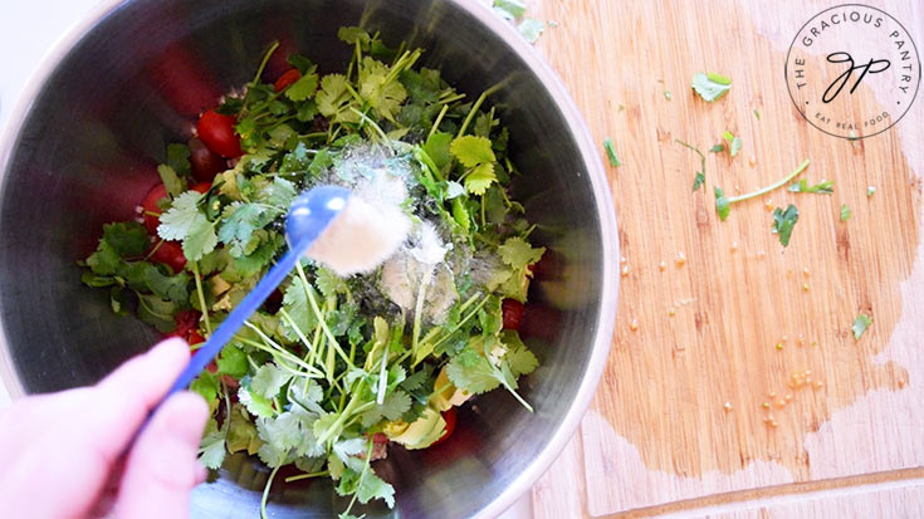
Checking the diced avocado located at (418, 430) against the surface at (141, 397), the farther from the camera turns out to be the diced avocado located at (418, 430).
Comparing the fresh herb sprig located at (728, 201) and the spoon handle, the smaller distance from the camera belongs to the spoon handle.
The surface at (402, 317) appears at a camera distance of 489 mm.
